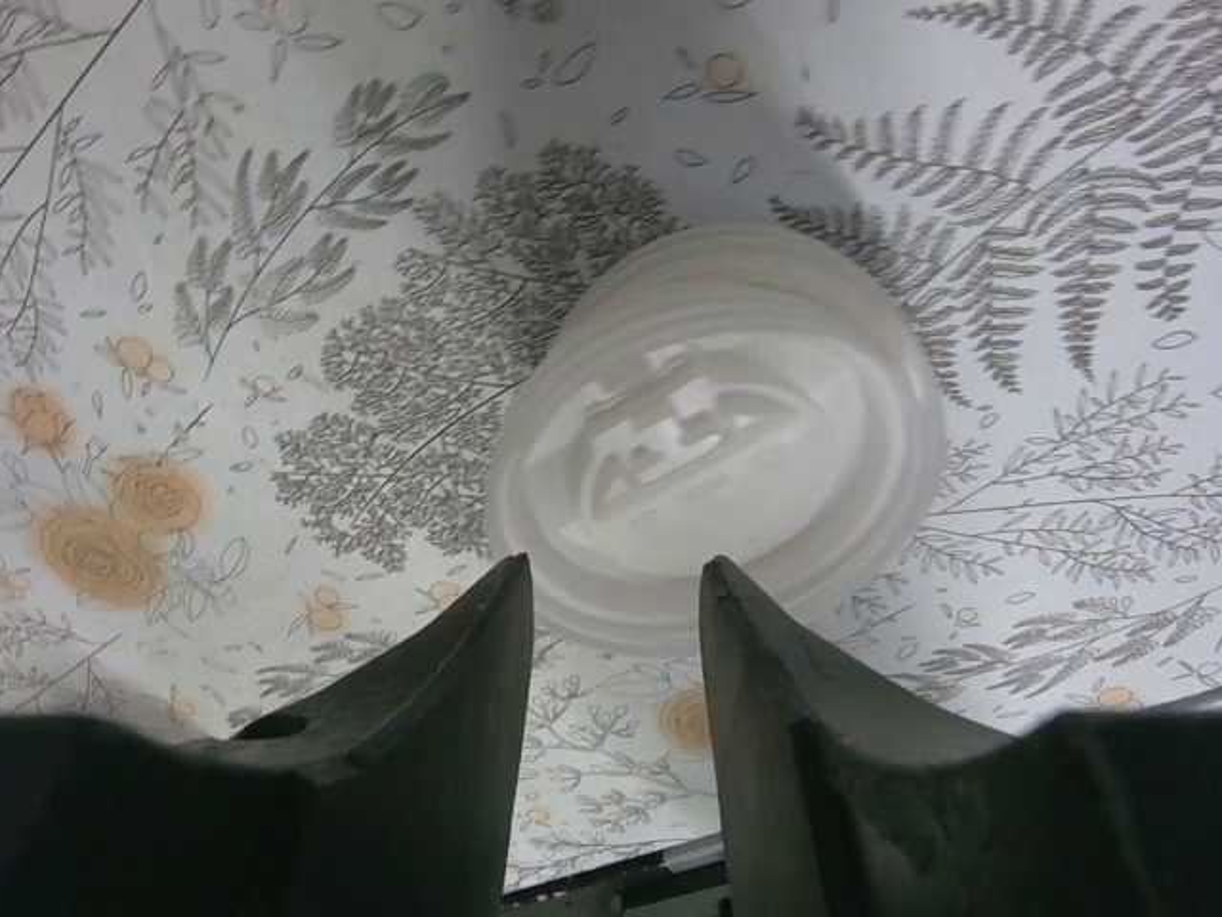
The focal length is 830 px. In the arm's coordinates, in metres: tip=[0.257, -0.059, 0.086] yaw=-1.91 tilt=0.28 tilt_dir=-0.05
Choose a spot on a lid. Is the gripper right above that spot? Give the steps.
Lid: pixel (726, 415)
Where the gripper would land: (629, 458)
Error right in the image ≈ 0.020 m
Error up in the image ≈ 0.010 m
Image right, in the arm's axes = (cos(yaw), sin(yaw)) = (cos(-1.91), sin(-1.91)) = (-0.333, -0.943)
Image up, in the arm's axes = (-sin(yaw), cos(yaw)) = (0.943, -0.333)
Move = error right × image right + error up × image up = 0.020 × (-0.333, -0.943) + 0.010 × (0.943, -0.333) = (0.003, -0.022) m
Target = tip + move = (0.257, -0.059) + (0.003, -0.022) = (0.260, -0.081) m
Length of the move = √(0.003² + (-0.022)²) = 0.022 m
Lined up (within 0.02 m)? 0.022 ≥ 0.02, so no
